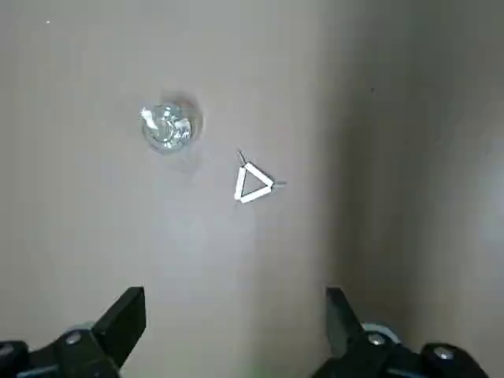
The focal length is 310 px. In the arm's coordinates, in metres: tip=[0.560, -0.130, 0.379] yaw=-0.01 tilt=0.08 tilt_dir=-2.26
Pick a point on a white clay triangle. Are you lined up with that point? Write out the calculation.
White clay triangle: at (252, 184)
Spot straight below the gripper: (264, 180)
Gap right in the picture ~ -0.020 m
Gap up in the picture ~ -0.007 m
Picture right, in the arm's axes = (cos(yaw), sin(yaw)) = (cos(-0.01), sin(-0.01)) = (1.000, -0.010)
Picture up, in the arm's axes = (-sin(yaw), cos(yaw)) = (0.010, 1.000)
Move = gap right * picture right + gap up * picture up = -0.020 * (1.000, -0.010) + (-0.007) * (0.010, 1.000) = (-0.020, -0.007) m
Goal = tip + move = (0.560, -0.130) + (-0.020, -0.007) = (0.540, -0.137) m
Length of the move = sqrt((-0.020)**2 + (-0.007)**2) = 0.021 m
Lined up (within 0.02 m)? 0.021 >= 0.02, so no
